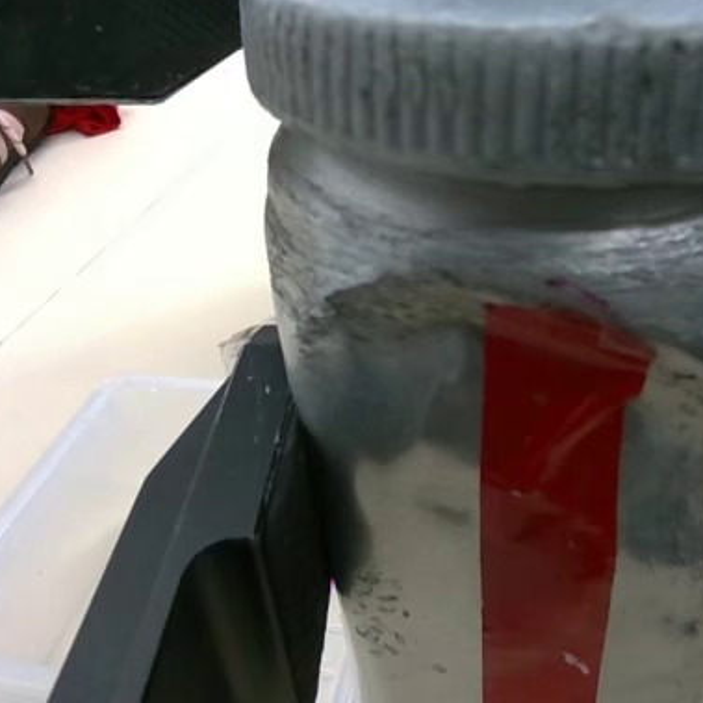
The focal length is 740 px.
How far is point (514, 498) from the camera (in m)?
0.060
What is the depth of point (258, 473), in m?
0.063
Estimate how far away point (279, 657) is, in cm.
6.6
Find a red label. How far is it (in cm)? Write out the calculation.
Pixel: (551, 425)
Opposite edges: (482, 503), (617, 509)
Apparent size = sqrt((617 - 482)^2 + (509 - 503)^2) = 135 px
Real size: about 1.1 cm
Distance from the camera = focal length * real size / apparent size = 740 * 1.1 / 135 = 6.0 cm
